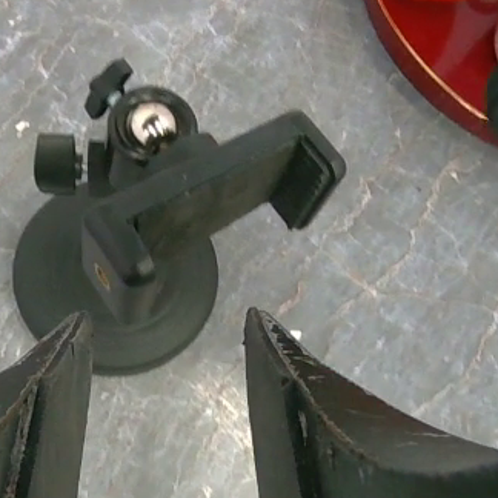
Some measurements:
Camera-to-red tray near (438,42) range? A rough figure will do.
Looks like 0.42 m.
Looking at the image, how far left or right of the fingertips is the red tray? A rough figure will do.
It's 0.19 m to the right.
